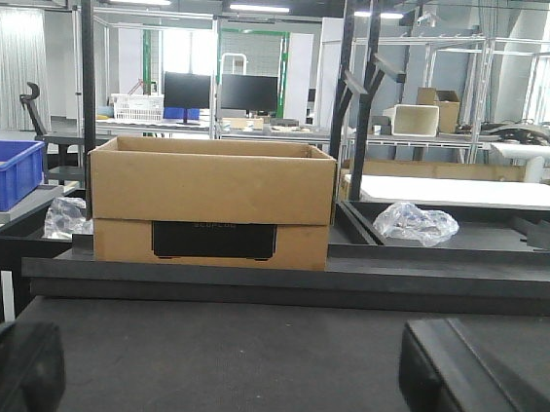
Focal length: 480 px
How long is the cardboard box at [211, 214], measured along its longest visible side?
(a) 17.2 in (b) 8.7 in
(a) 17.2 in
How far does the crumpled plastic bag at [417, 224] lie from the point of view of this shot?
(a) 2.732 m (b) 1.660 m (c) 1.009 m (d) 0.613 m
(b) 1.660 m
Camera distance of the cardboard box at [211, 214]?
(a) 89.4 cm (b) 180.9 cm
(a) 89.4 cm
